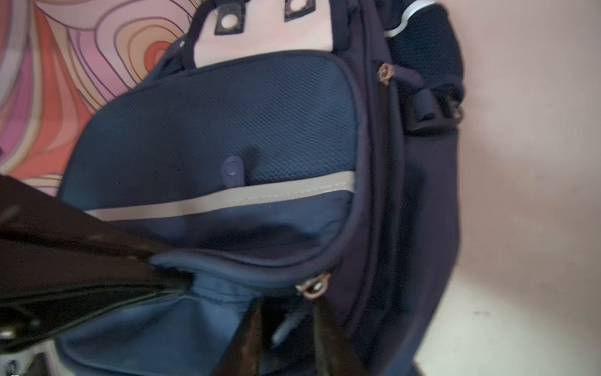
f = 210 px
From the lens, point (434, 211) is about 0.131 meters away.
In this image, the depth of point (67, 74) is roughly 0.394 meters.
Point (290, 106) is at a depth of 0.120 meters.
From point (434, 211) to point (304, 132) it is 0.089 meters.
